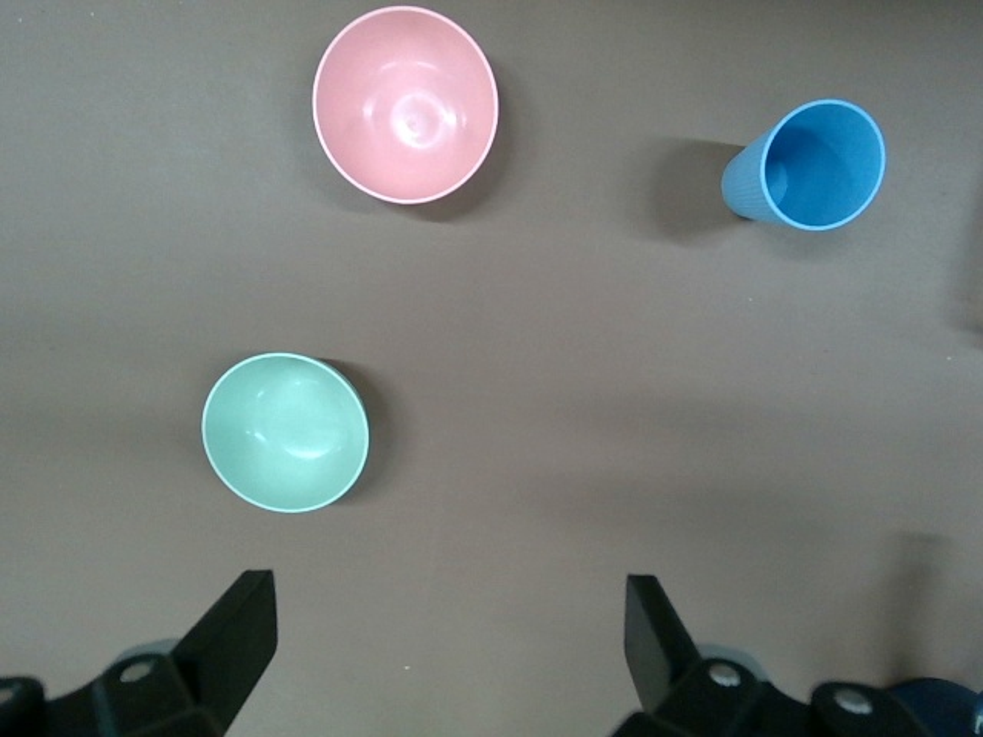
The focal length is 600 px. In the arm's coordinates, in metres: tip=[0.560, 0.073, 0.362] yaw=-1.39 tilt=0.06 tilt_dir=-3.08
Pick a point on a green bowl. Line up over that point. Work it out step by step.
Green bowl: at (284, 423)
Going straight down, the gripper lands at: (481, 367)
Error right in the picture ≈ -0.175 m
Error up in the picture ≈ -0.047 m
Picture right, in the arm's axes = (cos(yaw), sin(yaw)) = (cos(-1.39), sin(-1.39)) = (0.180, -0.984)
Picture up, in the arm's axes = (-sin(yaw), cos(yaw)) = (0.984, 0.180)
Move = error right * picture right + error up * picture up = -0.175 * (0.180, -0.984) + (-0.047) * (0.984, 0.180) = (-0.078, 0.164) m
Target = tip + move = (0.560, 0.073) + (-0.078, 0.164) = (0.482, 0.237) m
Distance to move = sqrt((-0.078)^2 + 0.164^2) = 0.182 m
Lined up already (within 0.02 m)? 0.182 >= 0.02, so no
